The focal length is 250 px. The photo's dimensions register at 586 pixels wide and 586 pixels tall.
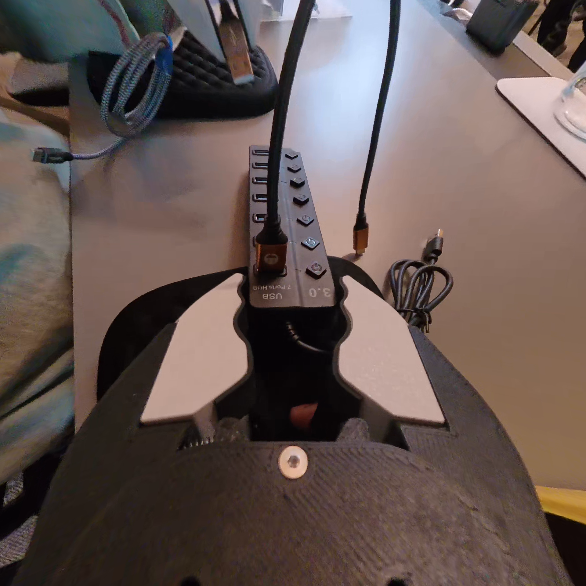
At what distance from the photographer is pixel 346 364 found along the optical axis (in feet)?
0.25

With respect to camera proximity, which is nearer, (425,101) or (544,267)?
(544,267)

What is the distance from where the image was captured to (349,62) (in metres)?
0.34

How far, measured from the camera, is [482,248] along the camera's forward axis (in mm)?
231

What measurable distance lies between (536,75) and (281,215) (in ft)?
1.86

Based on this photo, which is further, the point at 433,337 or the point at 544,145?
the point at 544,145

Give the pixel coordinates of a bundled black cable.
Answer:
[418,291]

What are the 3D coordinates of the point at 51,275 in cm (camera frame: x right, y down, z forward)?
(-16.2, -1.2, 16.4)

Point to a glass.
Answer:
(574, 113)

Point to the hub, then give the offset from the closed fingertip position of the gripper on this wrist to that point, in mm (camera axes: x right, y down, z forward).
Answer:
(285, 196), offset (-5, -58, 24)

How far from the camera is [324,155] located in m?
0.25

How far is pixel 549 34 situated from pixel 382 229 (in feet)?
6.97

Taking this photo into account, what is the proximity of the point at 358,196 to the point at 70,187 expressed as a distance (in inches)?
9.54

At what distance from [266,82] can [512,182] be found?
29.4cm

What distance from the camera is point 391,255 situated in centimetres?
21.3

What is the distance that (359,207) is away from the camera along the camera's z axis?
7.26 inches

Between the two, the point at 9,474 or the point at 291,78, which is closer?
the point at 291,78

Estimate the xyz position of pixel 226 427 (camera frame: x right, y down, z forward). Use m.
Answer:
(-0.016, 0.032, 0.059)

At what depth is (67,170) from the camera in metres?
0.20

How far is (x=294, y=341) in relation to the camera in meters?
0.12
